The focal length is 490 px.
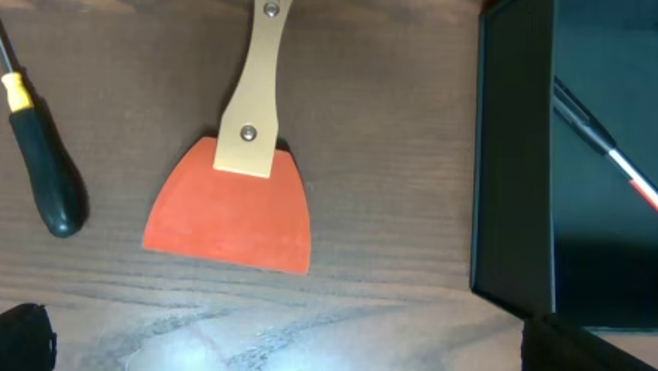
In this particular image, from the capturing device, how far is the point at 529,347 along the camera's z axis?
9.9 cm

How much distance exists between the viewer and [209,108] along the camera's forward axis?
290 mm

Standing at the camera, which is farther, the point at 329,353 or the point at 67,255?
the point at 329,353

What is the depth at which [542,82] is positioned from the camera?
9.75 inches

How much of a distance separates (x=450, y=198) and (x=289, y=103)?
11.9 centimetres

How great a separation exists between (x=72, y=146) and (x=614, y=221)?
34.9cm

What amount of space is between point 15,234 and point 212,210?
0.118m

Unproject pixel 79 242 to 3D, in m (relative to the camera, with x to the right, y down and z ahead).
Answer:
(-0.149, 0.034, 0.278)

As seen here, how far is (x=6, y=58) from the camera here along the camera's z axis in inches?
10.46

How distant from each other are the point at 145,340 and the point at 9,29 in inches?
8.00

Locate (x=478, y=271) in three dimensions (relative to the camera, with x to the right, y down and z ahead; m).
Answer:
(0.093, 0.054, 0.313)

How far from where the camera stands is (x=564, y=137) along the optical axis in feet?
1.078

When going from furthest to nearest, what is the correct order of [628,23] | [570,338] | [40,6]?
[628,23], [40,6], [570,338]

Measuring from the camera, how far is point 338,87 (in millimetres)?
304

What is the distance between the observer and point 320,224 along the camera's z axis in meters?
0.303

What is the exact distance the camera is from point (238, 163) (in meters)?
0.278

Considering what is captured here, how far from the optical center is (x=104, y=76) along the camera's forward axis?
0.279 m

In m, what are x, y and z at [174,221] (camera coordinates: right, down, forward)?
(-0.090, 0.021, 0.275)

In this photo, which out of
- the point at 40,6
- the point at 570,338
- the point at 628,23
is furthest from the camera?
the point at 628,23

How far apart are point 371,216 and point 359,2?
136 mm

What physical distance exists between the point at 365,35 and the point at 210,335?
210 millimetres

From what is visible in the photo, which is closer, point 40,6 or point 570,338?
point 570,338
